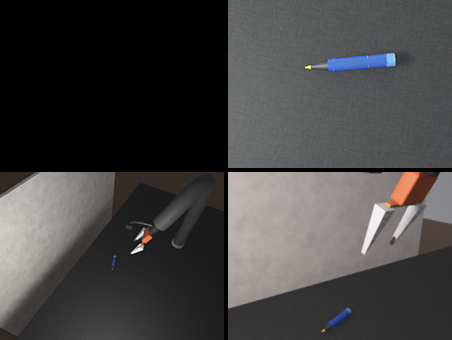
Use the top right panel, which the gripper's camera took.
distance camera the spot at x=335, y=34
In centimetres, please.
roughly 35.7 centimetres
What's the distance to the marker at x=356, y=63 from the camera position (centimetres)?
roughly 33.6 centimetres
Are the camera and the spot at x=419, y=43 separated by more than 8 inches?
yes
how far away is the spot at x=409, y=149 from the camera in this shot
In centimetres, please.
roughly 33.7 centimetres
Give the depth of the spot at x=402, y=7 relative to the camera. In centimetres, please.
roughly 35.3 centimetres
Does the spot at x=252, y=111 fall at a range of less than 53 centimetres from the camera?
yes
